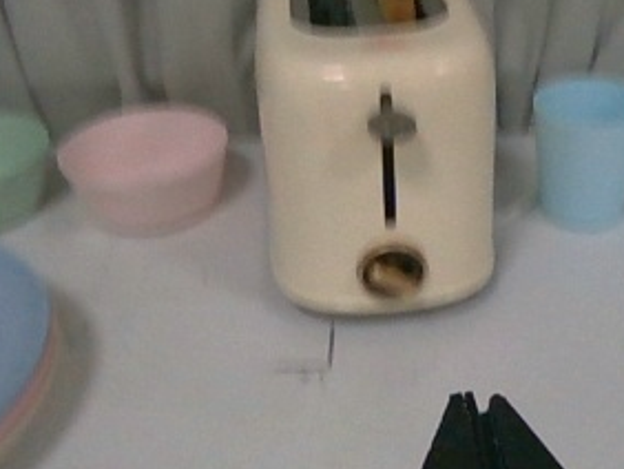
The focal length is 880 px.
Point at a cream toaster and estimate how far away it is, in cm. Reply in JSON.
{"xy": [377, 109], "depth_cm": 44.2}
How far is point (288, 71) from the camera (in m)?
0.445
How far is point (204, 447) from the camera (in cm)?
43.2
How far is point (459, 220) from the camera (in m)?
0.481
